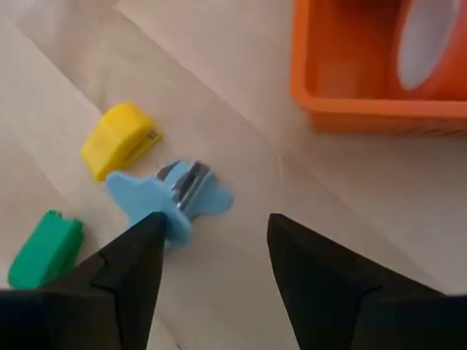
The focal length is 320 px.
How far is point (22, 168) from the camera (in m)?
0.17
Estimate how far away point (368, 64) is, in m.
0.14
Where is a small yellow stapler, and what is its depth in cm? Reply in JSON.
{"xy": [120, 141], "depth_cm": 14.1}
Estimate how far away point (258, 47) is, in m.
0.15
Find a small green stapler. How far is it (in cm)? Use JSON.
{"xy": [47, 250], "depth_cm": 13.4}
